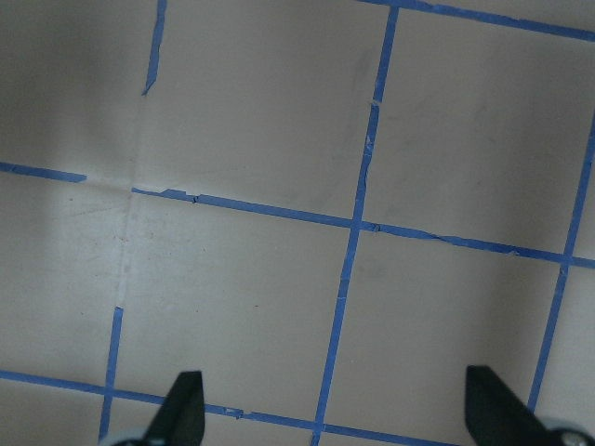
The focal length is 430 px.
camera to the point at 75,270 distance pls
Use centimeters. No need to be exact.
Somewhere near 48 centimeters.

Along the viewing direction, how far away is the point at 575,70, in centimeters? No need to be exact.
I'd estimate 45 centimeters.

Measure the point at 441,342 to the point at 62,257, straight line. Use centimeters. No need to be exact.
Approximately 43 centimeters.

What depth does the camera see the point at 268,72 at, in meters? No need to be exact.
Maybe 0.45 meters.

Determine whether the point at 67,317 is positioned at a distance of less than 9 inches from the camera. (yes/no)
no

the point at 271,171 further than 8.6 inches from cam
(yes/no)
yes

